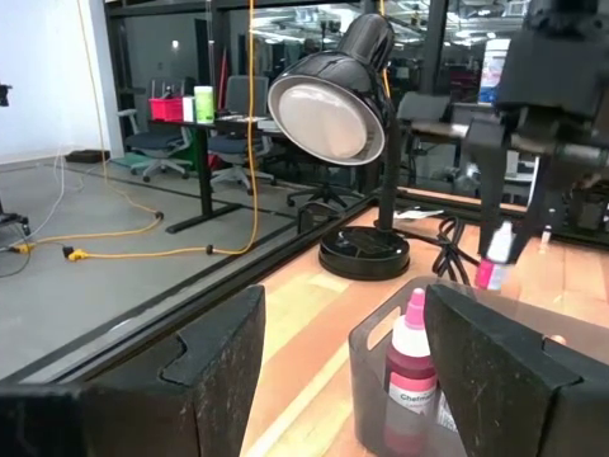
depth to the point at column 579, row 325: 0.30 m
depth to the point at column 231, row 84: 3.42 m
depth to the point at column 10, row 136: 3.90 m
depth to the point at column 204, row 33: 3.93 m
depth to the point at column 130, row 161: 4.22 m
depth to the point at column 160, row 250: 2.60 m
